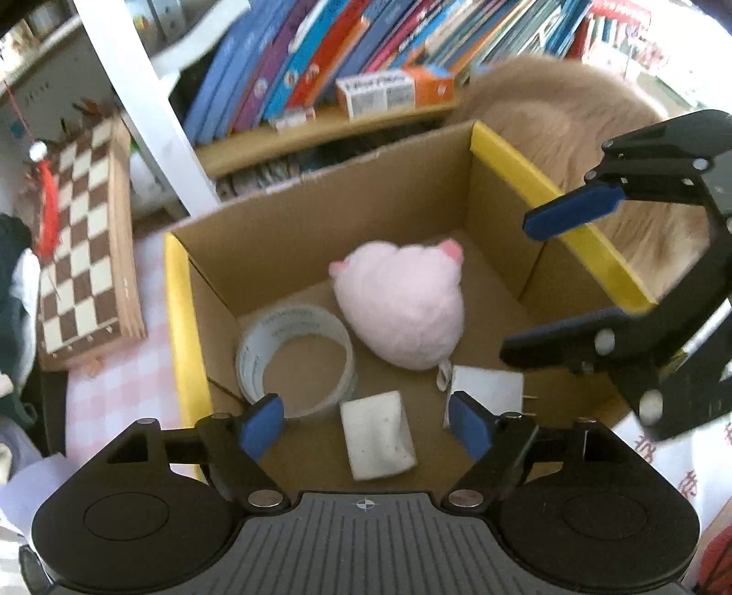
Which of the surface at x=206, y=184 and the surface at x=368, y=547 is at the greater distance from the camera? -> the surface at x=206, y=184
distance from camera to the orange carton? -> 13.7 in
